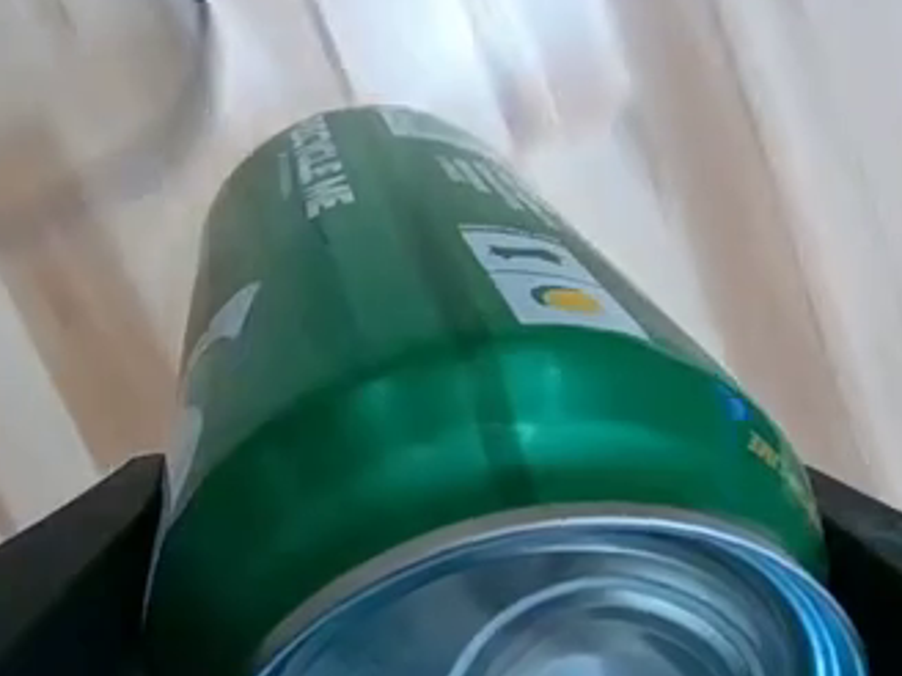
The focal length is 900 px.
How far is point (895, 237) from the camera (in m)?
0.31
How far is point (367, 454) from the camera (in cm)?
6.8
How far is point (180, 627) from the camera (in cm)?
7.4
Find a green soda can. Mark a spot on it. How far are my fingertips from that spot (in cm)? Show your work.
Where the fingertips would meet: pixel (441, 500), depth: about 10.9 cm
Green soda can: pixel (501, 633), depth: about 7.0 cm
Forward = object depth - fingertip depth = 7.0 - 10.9 = -3.9 cm
Right of the fingertips: about 0.1 cm
Down from the fingertips: about 0.4 cm
Straight-line distance = sqrt(forward^2 + right^2 + down^2) = sqrt((-3.9)^2 + 0.1^2 + 0.4^2) = 3.9 cm
